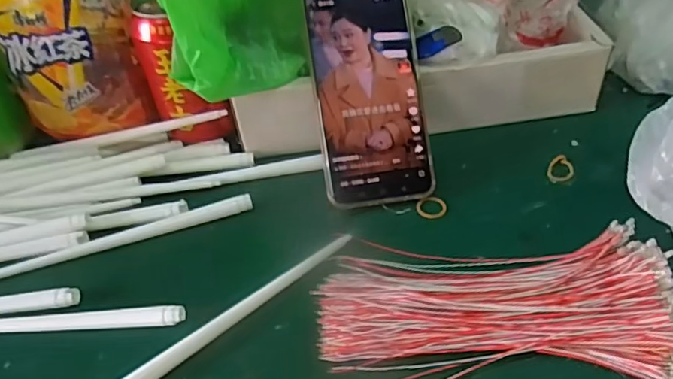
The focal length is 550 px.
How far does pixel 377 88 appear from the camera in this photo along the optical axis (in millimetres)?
405

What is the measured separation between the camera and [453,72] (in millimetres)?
424

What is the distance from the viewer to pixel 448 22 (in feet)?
1.377

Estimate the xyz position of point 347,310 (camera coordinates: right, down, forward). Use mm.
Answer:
(7, 69, 313)

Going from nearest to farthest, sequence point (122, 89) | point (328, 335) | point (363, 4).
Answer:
1. point (328, 335)
2. point (363, 4)
3. point (122, 89)

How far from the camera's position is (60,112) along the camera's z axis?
451 millimetres

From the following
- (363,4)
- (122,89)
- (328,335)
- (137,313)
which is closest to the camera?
(328,335)

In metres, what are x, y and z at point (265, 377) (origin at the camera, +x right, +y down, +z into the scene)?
(-0.039, 0.105, 0.311)

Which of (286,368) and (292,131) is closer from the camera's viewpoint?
(286,368)

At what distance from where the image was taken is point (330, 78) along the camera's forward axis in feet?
1.328

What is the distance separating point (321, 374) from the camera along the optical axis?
306 millimetres

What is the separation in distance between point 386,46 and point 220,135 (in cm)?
16.1

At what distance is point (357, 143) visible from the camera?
0.401 m

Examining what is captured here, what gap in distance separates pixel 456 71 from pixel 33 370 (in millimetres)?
342

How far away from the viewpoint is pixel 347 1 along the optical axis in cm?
40.9

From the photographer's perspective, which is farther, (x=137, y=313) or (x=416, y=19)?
(x=416, y=19)

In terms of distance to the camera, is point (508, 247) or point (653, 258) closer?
point (653, 258)

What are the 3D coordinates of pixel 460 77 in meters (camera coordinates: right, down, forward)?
(0.097, -0.087, 0.427)

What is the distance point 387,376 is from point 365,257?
0.091 m

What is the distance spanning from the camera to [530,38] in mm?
468

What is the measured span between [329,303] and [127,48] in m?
0.263

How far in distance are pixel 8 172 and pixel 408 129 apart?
0.308 m

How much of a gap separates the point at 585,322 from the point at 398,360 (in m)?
0.107
